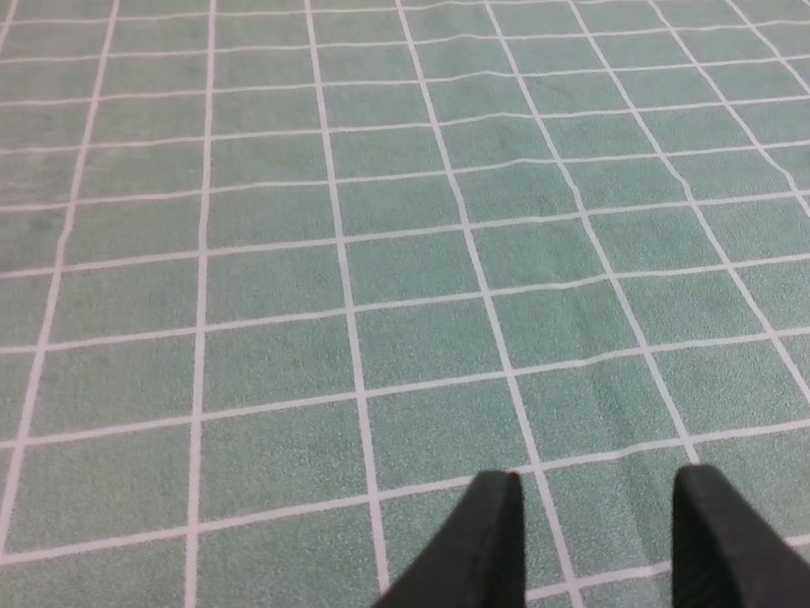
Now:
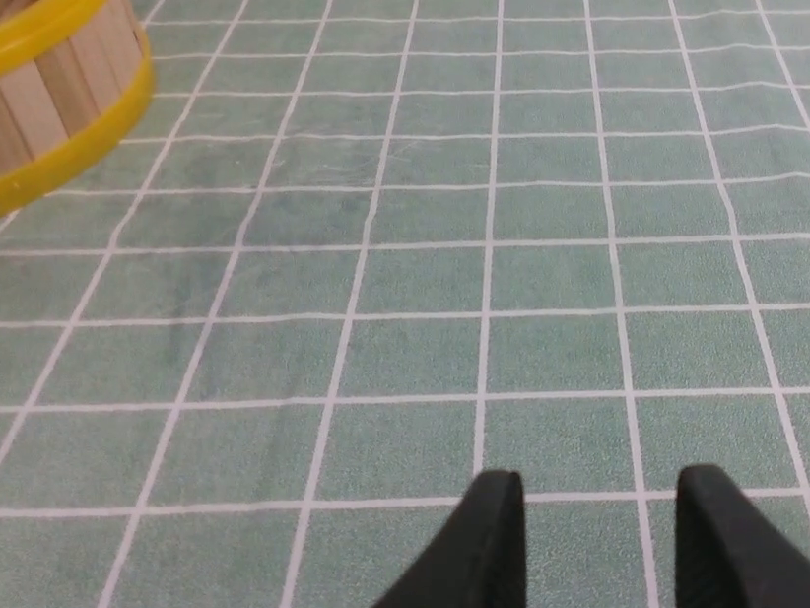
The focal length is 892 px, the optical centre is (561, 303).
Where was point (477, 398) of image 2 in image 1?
[192, 420]
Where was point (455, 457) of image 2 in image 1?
[168, 487]
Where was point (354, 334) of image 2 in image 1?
[47, 366]
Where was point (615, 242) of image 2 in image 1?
[343, 241]
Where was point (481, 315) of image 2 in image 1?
[195, 331]
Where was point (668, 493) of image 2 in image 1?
[403, 490]
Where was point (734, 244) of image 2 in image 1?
[465, 233]
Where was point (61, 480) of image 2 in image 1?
out of view
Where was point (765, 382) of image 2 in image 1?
[497, 366]
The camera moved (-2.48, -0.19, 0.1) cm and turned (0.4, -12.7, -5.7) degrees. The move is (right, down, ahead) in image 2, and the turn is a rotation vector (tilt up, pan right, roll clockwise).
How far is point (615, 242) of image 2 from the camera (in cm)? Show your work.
Same point in image 1: (343, 241)
Lens distortion: small
With the camera's turn undone = (343, 241) rotated by (-0.4, 12.7, 5.7) degrees = (551, 238)
Parallax in x = 551 - 615 = -64 px
Pixels from centre = 551 - 561 = -10 px
Depth = (focal length · move right - pixels from centre · move ahead) / parallax = (892 · (-2.48) - (-10) · 0.1) / (-64) = (-2212.16 - (-1)) / (-64) = -2211.16 / (-64) = 34.5 cm
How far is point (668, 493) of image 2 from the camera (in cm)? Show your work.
Same point in image 1: (403, 490)
Lens distortion: small
With the camera's turn undone = (403, 490) rotated by (-0.4, 12.7, 5.7) degrees = (584, 487)
Parallax in x = 584 - 668 = -84 px
Pixels from centre = 584 - 561 = 23 px
Depth = (focal length · move right - pixels from centre · move ahead) / parallax = (892 · (-2.48) - 23 · 0.1) / (-84) = (-2212.16 - 2.3) / (-84) = -2214.46 / (-84) = 26.4 cm
